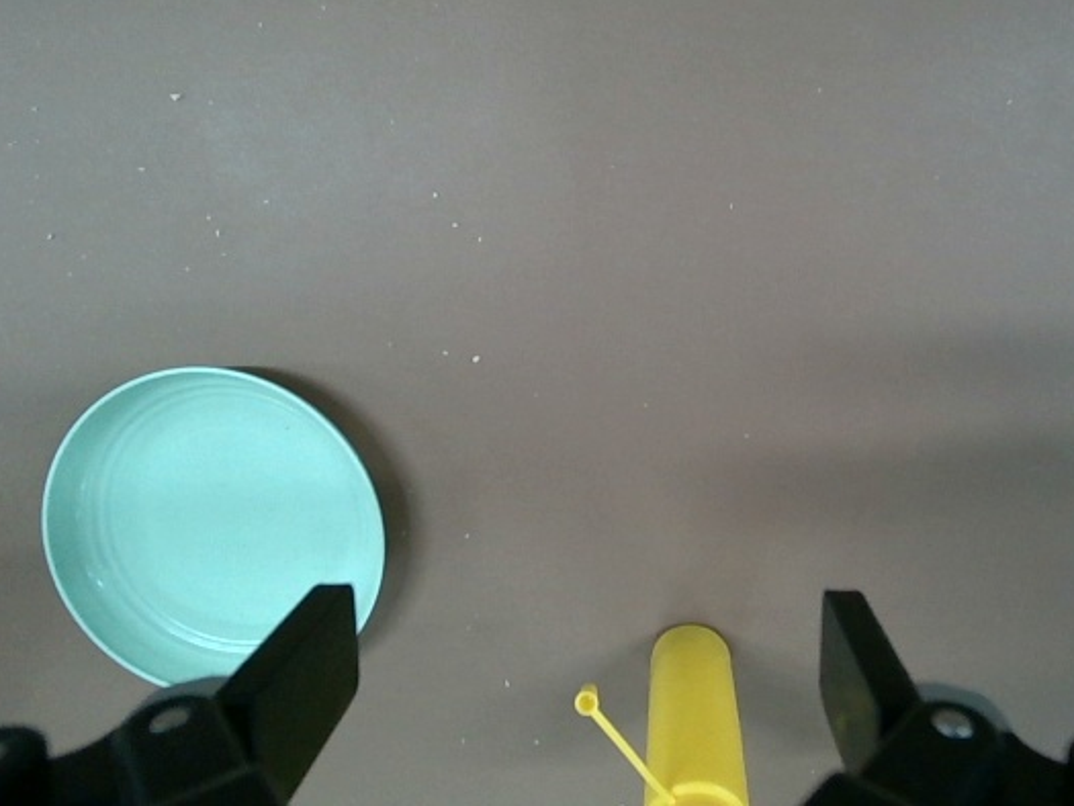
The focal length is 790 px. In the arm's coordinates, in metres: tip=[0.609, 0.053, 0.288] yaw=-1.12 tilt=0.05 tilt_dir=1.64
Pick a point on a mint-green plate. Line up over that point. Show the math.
Mint-green plate: pixel (205, 498)
Going straight down, the gripper lands at: (648, 372)
Gap right in the picture: about -0.265 m
Gap up in the picture: about -0.075 m
Picture right, in the arm's axes = (cos(yaw), sin(yaw)) = (cos(-1.12), sin(-1.12)) = (0.436, -0.900)
Picture up, in the arm's axes = (-sin(yaw), cos(yaw)) = (0.900, 0.436)
Move = gap right * picture right + gap up * picture up = -0.265 * (0.436, -0.900) + (-0.075) * (0.900, 0.436) = (-0.183, 0.206) m
New position = tip + move = (0.609, 0.053) + (-0.183, 0.206) = (0.426, 0.259) m
Length of the move = sqrt((-0.183)^2 + 0.206^2) = 0.276 m
Lined up before moving (within 0.02 m)? 0.276 >= 0.02, so no
